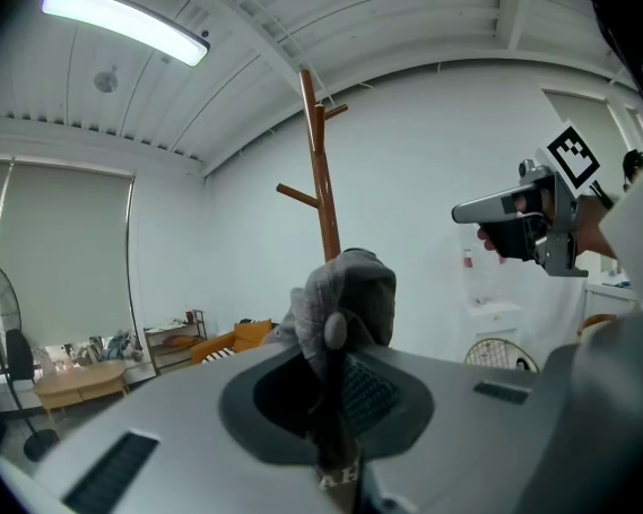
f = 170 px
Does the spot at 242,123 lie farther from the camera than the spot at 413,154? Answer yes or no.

Yes.

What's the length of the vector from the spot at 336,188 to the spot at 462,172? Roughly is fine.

0.9 m.

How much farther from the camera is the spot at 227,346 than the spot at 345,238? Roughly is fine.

0.2 m.

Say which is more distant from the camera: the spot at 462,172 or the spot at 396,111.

The spot at 396,111.

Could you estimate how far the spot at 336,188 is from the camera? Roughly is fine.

1.3 m.

